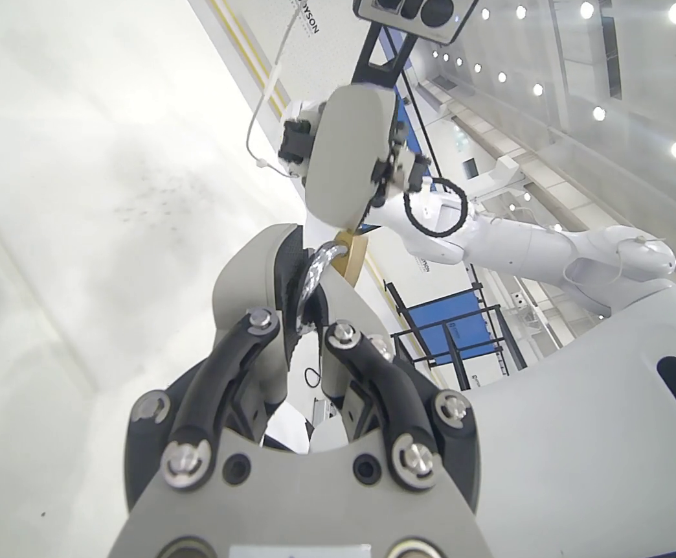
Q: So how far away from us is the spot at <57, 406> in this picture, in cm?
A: 17.3
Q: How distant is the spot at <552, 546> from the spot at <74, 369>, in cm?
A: 49.2
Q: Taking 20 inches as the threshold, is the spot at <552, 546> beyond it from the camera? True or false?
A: false
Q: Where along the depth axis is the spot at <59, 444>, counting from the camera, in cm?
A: 16.9
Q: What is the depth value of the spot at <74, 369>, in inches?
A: 7.4
